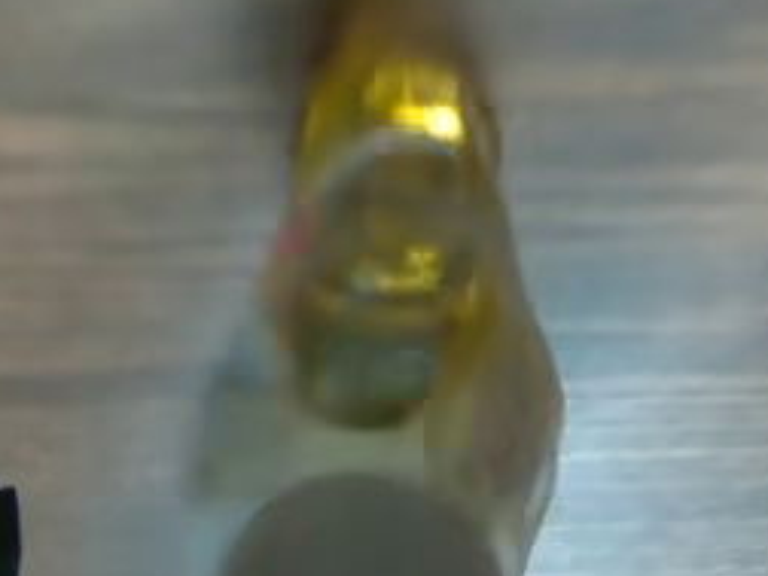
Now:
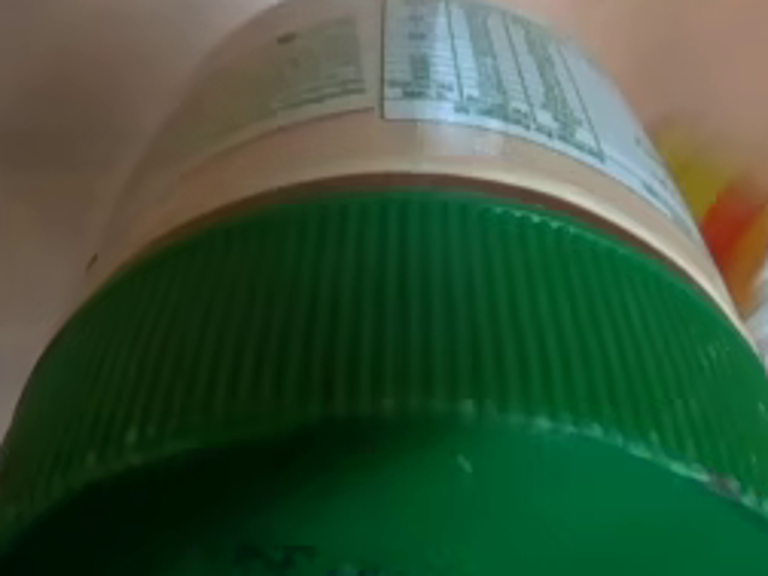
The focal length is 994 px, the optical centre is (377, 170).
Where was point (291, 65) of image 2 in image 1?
moved
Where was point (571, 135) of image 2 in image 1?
moved
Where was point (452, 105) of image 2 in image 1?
moved
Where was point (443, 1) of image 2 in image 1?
moved
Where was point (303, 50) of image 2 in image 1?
moved
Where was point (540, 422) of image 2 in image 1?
moved
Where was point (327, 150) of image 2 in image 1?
moved
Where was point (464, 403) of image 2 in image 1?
moved
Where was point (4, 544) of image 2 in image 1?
on the gripper
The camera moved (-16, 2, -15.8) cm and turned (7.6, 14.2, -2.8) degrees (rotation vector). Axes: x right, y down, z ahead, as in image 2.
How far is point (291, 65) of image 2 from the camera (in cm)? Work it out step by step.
In image 1: it moved, so can't triangulate
Depth by eye ≈ 9.5 cm
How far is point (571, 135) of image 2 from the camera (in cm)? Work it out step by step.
In image 1: it moved, so can't triangulate
Depth by eye ≈ 8.8 cm
